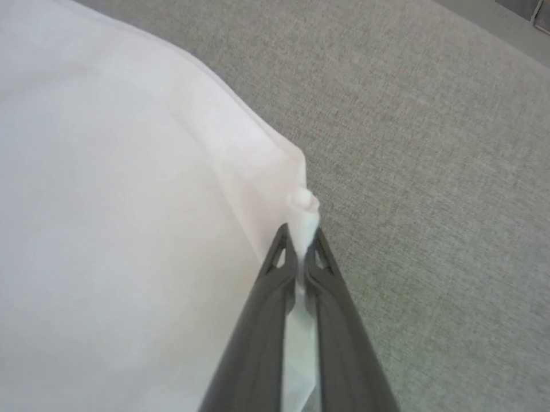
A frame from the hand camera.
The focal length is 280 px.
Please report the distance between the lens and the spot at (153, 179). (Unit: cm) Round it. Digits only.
12
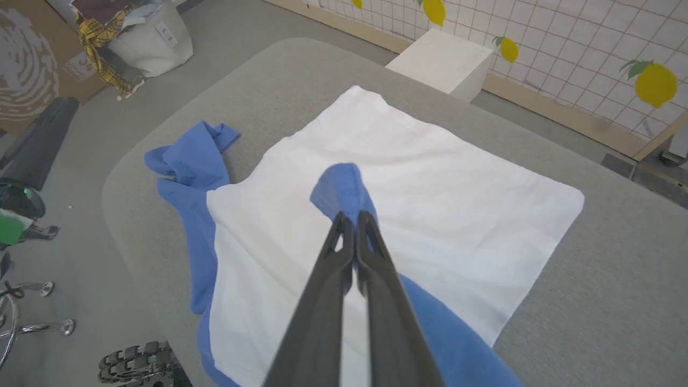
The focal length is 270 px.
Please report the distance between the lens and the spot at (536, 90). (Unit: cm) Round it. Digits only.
76
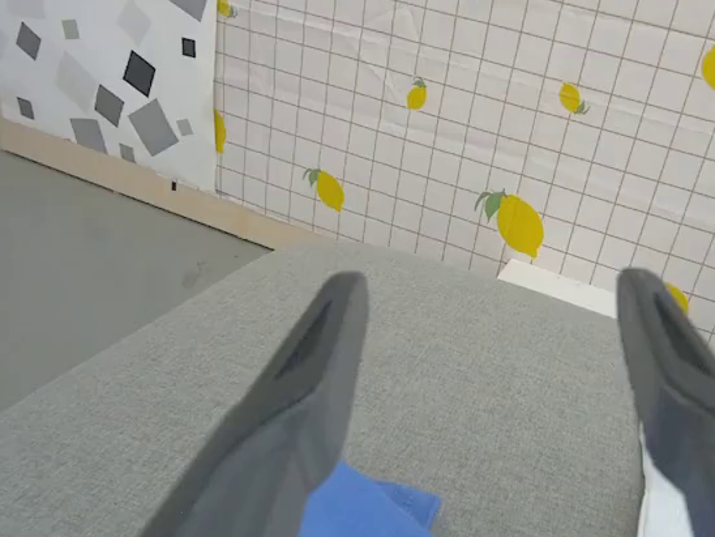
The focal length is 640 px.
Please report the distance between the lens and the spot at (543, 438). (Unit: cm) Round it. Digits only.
34
